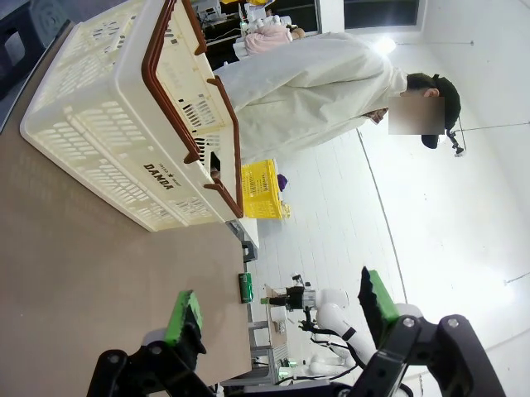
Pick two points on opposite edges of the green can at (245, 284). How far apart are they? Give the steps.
Physical span ≈ 13.2 cm
Opposite edges: (244, 273), (247, 303)
Span in the image = √((247 − 244)² + (303 − 273)²) = 30 px
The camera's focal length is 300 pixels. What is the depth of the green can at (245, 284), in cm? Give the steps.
Depth = focal length × physical span ÷ span in the image = 300 × 13.2 ÷ 30 = 132.0 cm
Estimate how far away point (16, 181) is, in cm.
27.9
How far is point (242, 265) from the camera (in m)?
1.332
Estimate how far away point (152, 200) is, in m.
0.482
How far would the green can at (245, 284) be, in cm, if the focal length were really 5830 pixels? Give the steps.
Depth = focal length × physical span ÷ span in the image = 5830 × 13.2 ÷ 30 = 2565.2 cm
